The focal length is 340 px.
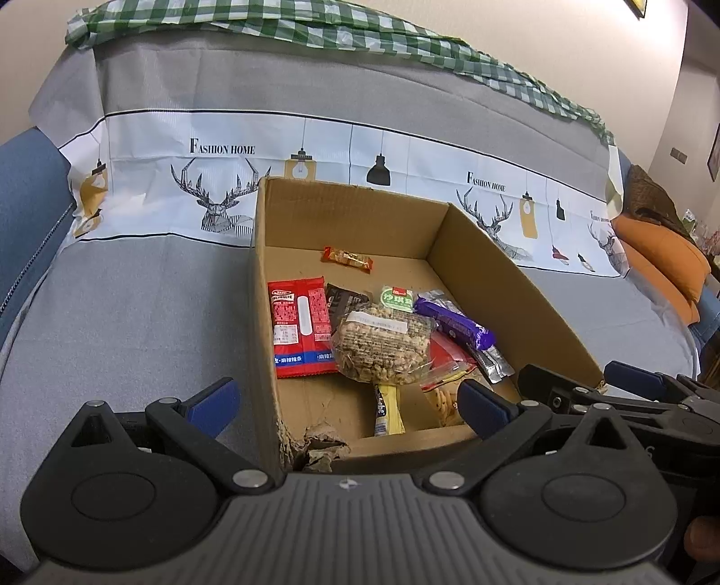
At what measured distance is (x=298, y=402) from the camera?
0.27m

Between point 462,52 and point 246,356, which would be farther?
point 462,52

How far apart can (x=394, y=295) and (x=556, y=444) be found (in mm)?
313

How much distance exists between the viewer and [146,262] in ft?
1.29

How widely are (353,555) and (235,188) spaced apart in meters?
0.64

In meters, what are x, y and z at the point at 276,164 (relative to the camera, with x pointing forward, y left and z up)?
(0.600, 0.142, 0.265)

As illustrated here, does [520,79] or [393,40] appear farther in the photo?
[520,79]

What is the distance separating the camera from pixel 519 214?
0.81 m

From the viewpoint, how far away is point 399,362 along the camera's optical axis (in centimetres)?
27.4

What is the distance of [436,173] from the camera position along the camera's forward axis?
0.72 m

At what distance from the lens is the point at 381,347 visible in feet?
0.92

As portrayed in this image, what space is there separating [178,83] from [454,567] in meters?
0.69

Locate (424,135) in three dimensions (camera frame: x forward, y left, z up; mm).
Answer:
(675, -168, 373)

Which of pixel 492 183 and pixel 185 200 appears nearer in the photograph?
pixel 185 200

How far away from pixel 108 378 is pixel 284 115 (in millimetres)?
539

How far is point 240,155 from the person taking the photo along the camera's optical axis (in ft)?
1.87

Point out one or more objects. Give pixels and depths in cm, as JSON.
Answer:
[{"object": "open cardboard box", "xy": [508, 269], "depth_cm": 37.1}, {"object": "yellow stick", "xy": [388, 407], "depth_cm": 26.3}, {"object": "purple bar", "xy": [452, 322], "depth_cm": 36.8}, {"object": "green-labelled pack", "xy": [396, 298], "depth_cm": 38.4}, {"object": "small orange-red bar", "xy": [346, 257], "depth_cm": 45.2}, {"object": "red packet", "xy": [299, 330], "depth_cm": 31.5}]

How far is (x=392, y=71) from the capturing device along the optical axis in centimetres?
58.5
